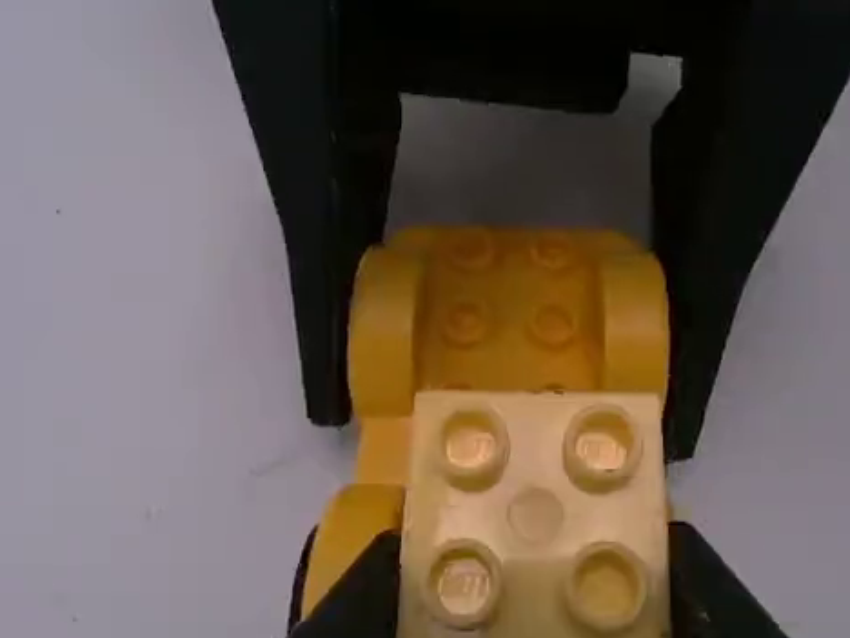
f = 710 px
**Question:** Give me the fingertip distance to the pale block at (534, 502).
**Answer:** approx 1.4 cm

